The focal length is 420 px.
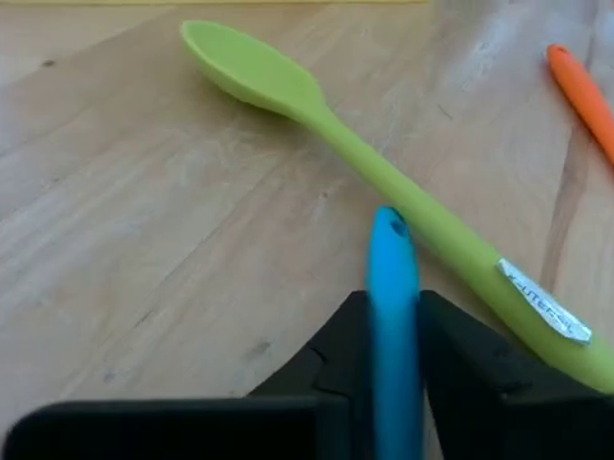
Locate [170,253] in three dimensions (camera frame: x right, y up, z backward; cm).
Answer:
(-3.8, -0.7, -12.1)

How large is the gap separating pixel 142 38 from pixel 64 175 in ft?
0.259

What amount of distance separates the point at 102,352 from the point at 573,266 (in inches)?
5.65

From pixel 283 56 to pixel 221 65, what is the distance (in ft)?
0.079

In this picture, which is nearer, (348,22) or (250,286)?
(250,286)

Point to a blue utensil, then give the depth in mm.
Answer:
[392,300], 96 mm

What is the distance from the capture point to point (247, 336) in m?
0.108

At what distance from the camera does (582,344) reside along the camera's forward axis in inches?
3.63

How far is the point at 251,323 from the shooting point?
0.360 ft

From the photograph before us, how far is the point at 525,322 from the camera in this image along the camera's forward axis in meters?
0.099

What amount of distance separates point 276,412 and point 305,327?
74 mm

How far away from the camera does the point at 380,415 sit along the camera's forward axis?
0.081m

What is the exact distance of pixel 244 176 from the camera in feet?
0.441

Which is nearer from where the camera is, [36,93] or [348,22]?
[36,93]

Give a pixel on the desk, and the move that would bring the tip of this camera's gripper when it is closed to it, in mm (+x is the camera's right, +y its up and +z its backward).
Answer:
(104, 256), offset (-77, 13, -12)

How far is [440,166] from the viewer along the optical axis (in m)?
0.155

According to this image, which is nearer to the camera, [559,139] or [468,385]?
[468,385]

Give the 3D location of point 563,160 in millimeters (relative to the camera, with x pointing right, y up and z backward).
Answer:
(109, 30, -165)

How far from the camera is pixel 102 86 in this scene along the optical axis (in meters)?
0.161
